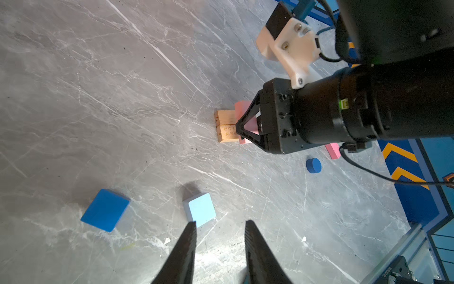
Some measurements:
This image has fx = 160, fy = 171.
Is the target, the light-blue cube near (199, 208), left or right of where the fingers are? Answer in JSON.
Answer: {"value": "left"}
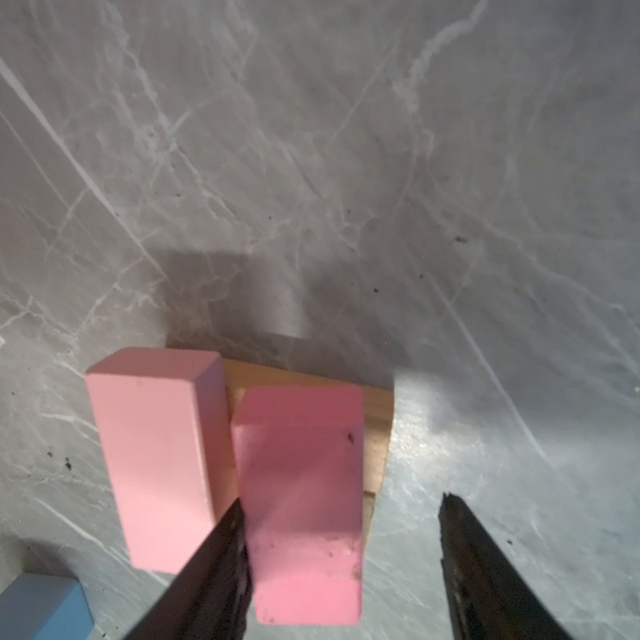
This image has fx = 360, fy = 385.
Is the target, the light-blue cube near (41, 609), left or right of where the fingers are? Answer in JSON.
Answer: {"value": "left"}
